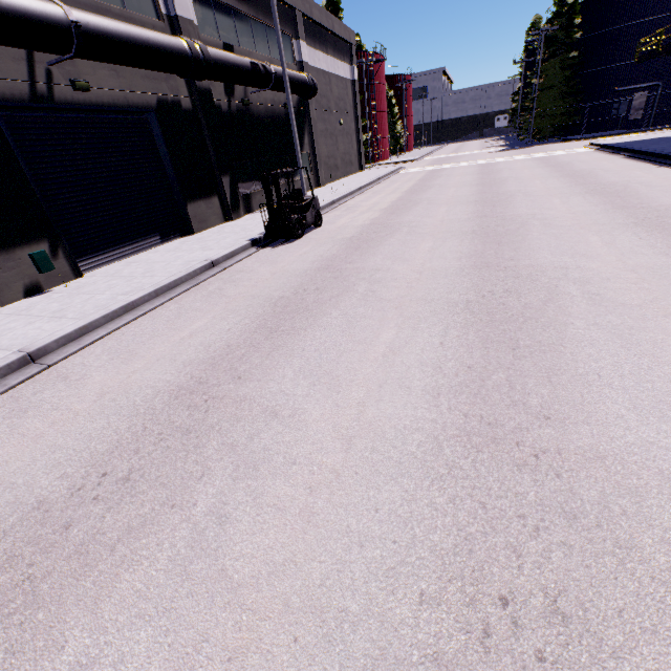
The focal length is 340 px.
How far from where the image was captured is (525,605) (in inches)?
82.5

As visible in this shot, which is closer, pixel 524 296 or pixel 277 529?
pixel 277 529

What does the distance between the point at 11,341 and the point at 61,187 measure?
588 cm

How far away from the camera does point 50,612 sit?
2426 millimetres

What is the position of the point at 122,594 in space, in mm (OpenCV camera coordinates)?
(-1567, 1906, 2465)

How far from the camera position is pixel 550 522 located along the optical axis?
250 cm

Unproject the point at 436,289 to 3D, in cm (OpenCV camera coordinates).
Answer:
(196, -88, 649)

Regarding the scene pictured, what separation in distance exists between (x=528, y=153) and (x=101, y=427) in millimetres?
36077

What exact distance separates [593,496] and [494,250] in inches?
261

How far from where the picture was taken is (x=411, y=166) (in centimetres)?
3466

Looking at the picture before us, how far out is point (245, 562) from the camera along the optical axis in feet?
8.36

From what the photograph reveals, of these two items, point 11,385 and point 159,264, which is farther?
point 159,264

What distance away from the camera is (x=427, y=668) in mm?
1909

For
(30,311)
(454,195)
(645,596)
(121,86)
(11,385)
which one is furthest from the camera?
(454,195)

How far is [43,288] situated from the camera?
9336 millimetres

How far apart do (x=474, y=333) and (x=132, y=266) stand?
10327 millimetres

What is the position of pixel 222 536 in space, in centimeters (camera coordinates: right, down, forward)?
(-92, 165, 275)

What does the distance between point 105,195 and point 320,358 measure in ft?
35.1

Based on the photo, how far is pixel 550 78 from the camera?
117 feet

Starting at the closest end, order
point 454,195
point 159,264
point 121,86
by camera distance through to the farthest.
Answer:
point 159,264
point 121,86
point 454,195

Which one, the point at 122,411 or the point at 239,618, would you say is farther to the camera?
the point at 122,411

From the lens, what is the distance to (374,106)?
143 feet

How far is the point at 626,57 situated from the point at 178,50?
45039mm
